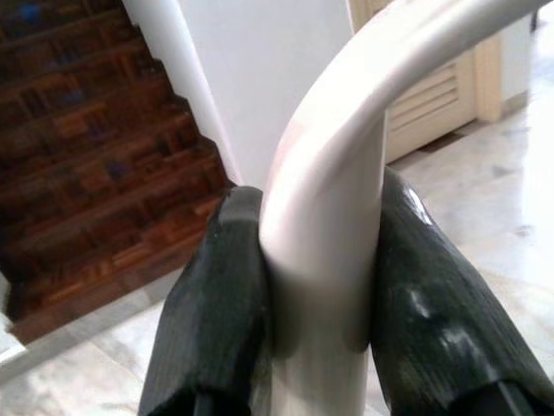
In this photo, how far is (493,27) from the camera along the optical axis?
3.38 inches

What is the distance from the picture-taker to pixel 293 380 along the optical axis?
0.080m

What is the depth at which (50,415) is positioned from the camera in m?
1.047

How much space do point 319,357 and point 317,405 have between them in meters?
0.016

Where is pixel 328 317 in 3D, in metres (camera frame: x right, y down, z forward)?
(0.009, 0.019, 0.069)

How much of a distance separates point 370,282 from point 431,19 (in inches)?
2.35

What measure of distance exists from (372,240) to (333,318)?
0.052ft

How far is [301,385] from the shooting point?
8.1 centimetres

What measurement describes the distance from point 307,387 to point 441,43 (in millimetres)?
79

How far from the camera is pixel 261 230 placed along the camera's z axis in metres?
0.067

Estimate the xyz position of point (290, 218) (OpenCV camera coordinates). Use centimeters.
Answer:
(0.2, 0.2, 6.1)

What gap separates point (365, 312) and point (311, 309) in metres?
0.011

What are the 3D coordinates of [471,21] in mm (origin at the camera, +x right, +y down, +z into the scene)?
(41, -39, 84)

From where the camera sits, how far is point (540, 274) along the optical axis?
3.269 ft

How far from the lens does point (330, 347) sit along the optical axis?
7.4 centimetres

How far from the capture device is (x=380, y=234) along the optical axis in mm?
69

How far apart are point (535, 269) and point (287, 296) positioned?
115.4 cm

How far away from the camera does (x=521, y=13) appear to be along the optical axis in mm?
85
